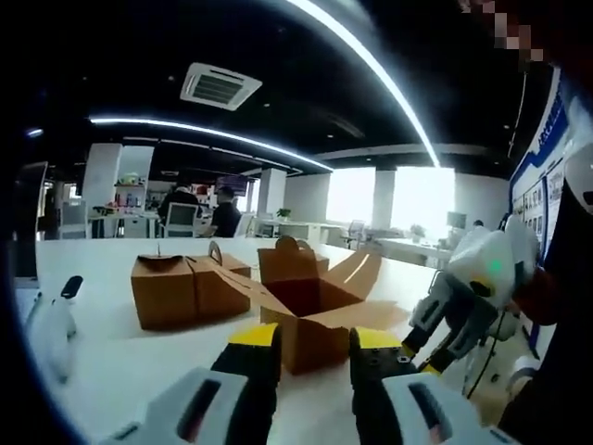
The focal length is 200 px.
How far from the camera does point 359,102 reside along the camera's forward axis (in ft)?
7.751

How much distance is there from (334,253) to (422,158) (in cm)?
412.9

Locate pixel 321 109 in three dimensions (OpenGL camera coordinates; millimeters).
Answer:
(160, 2080, -2692)

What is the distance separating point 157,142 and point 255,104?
309.4 centimetres

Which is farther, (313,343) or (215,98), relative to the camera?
(215,98)

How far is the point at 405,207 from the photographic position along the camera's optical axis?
4.247 meters

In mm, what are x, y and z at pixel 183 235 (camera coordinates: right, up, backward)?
(-1791, 27, -2335)

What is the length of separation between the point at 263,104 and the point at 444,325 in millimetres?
3342

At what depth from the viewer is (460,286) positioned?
0.472 ft

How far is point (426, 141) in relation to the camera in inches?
101.44

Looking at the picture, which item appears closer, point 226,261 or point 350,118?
point 226,261

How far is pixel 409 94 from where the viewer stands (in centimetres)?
183.2

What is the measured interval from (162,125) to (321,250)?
14.228 ft

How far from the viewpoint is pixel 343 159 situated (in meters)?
4.938

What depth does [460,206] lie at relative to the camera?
3.392 meters

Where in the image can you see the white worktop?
(111, 362)

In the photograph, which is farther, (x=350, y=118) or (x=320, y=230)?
(x=320, y=230)

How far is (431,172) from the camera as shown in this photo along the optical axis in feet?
12.454
